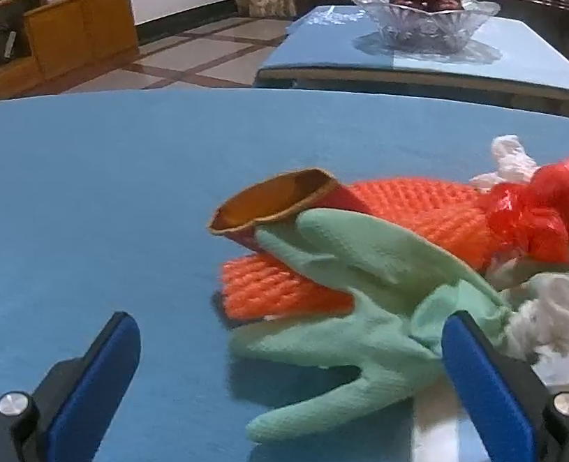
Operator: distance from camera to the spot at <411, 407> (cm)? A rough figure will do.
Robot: 20
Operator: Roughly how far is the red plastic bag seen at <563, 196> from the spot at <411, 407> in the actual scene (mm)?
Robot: 128
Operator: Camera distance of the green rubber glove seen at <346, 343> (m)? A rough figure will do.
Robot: 0.18
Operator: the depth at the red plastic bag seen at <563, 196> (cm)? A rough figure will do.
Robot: 17
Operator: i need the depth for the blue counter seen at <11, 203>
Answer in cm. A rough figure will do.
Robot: 39
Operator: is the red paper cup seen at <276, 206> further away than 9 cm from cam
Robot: yes
